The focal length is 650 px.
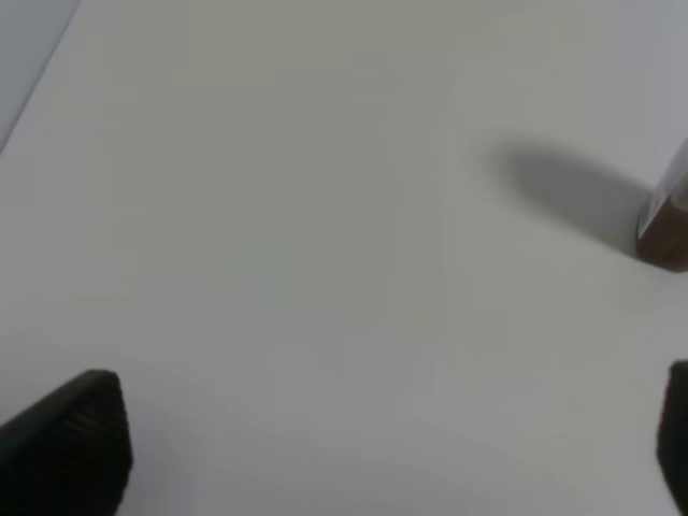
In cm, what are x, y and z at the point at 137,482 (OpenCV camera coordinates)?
(-10.1, 11.2, 32.3)

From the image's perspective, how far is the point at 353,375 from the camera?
36.2 centimetres

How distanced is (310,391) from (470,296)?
11.5 centimetres

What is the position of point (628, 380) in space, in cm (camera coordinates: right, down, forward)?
(15.7, 6.9, 36.3)

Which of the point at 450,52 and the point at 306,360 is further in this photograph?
the point at 450,52

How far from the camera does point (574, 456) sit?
1.098 feet

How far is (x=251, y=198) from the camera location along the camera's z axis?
0.444 meters

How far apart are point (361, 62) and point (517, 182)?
0.557 feet

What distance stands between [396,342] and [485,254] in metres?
0.090

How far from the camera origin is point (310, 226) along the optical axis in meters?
0.430

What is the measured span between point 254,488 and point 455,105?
1.065ft

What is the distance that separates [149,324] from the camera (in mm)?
380

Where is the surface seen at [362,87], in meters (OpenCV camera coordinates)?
(0.016, -0.132, 0.519)

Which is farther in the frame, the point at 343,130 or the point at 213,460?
the point at 343,130

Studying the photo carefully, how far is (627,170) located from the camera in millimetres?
470

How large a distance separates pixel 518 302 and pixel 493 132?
154 millimetres

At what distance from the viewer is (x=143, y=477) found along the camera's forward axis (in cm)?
32.5

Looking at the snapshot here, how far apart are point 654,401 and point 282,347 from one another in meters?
0.204

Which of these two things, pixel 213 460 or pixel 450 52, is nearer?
pixel 213 460

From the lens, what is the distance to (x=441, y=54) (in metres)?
0.549

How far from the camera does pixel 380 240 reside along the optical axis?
1.393 feet
